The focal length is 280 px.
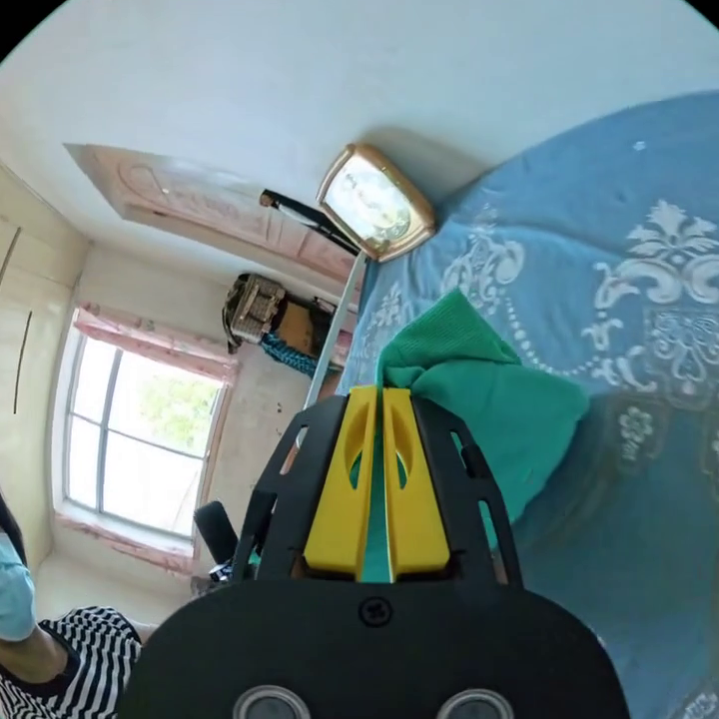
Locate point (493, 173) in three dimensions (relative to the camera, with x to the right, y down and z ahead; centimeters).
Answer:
(33.8, -49.8, 59.6)

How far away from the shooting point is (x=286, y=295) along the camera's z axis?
8.217 feet

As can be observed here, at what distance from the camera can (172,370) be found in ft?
9.33

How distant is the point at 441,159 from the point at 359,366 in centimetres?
69.8

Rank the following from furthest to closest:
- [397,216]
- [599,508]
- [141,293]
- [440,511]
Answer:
[141,293], [397,216], [599,508], [440,511]

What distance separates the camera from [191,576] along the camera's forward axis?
2.66 m

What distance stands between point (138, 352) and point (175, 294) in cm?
74.7

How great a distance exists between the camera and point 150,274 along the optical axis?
8.422 feet

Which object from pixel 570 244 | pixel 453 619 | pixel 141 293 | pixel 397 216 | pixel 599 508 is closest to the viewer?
pixel 453 619

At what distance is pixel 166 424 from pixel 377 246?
3262 mm

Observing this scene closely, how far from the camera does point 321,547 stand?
2.23 inches

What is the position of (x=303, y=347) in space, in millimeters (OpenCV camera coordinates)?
(-528, -122, 2595)

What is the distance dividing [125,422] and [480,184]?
398.7cm

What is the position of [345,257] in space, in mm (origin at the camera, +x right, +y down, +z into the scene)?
(-96, -651, 1727)

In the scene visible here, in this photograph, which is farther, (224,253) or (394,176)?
(224,253)

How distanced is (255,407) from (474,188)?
3028 millimetres

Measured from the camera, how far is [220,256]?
2.08 meters

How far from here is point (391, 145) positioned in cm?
66.5

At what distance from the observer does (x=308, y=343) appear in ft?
8.59

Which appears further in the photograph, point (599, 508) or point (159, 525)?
point (159, 525)

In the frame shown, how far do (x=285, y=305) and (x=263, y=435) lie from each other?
5.202 feet

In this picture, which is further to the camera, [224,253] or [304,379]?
[304,379]

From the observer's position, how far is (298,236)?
163.2 cm
